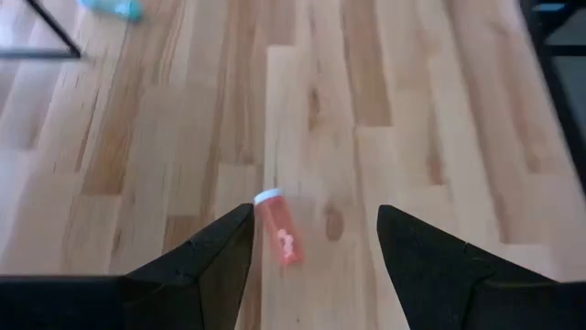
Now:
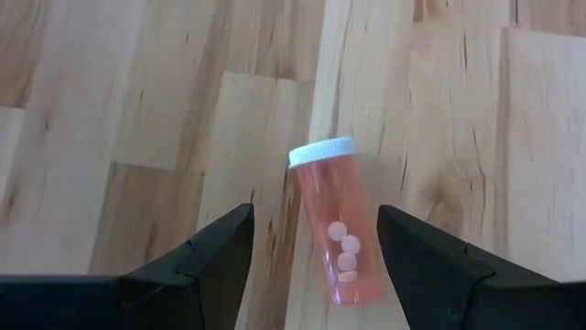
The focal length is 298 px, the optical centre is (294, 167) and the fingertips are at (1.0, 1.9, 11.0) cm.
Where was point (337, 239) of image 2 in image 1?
[282, 237]
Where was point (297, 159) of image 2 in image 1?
[258, 200]
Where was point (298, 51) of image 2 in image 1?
[254, 151]
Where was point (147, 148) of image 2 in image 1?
[184, 206]
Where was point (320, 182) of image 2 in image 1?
[271, 210]
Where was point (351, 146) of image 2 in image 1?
[284, 191]
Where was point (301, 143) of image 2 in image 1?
[260, 192]
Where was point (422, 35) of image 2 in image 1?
[314, 137]
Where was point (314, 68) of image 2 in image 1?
[263, 158]
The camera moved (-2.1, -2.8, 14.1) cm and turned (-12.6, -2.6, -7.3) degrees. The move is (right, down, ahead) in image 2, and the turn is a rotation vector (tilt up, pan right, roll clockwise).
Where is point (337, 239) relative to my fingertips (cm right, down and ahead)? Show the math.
In image 1: (282, 237)
Lens distortion: small
Corrected for the turn = (282, 237) rotated by (12.6, 2.6, 7.3) degrees = (291, 169)
Parallax in y = 169 − 239 = -70 px
Pixels from centre = 169 − 167 = 2 px
Depth = (focal length × move down − pixels from centre × move ahead) ÷ parallax = (298 × (-2.8) − 2 × 14.1) ÷ (-70) = (-834.4 − 28.2) ÷ (-70) = -862.6 ÷ (-70) = 12.3 cm
Right of the camera = (x − centre x) × depth ÷ focal length = (337 − 294) × 12.3 ÷ 298 = 1.8 cm
Down from the camera = (y − centre y) × depth ÷ focal length = (239 − 167) × 12.3 ÷ 298 = 3.0 cm
From the fingertips = (right, down, depth) − fingertips = (1.8, 3.0, 12.3) − (1.0, 1.9, 11.0) = (0.8, 1.1, 1.3) cm
If I closed now, would that point be between the fingertips? maybe
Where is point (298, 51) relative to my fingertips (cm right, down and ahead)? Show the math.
In image 1: (254, 151)
Lens distortion: small
Corrected for the turn = (254, 151) rotated by (12.6, 2.6, 7.3) degrees = (273, 79)
Parallax in y = 79 − 51 = 28 px
Pixels from centre = 79 − 167 = -88 px
Depth = (focal length × move down − pixels from centre × move ahead) ÷ parallax = (298 × (-2.8) − (-88) × 14.1) ÷ 28 = (-834.4 − (-1240.8)) ÷ 28 = 406.4 ÷ 28 = 14.5 cm
Right of the camera = (x − centre x) × depth ÷ focal length = (298 − 294) × 14.5 ÷ 298 = 0.2 cm
Down from the camera = (y − centre y) × depth ÷ focal length = (51 − 167) × 14.5 ÷ 298 = -5.6 cm
From the fingertips = (right, down, depth) − fingertips = (0.2, -5.6, 14.5) − (1.0, 1.9, 11.0) = (-0.8, -7.5, 3.5) cm
If I closed now, would that point be between the fingertips? no
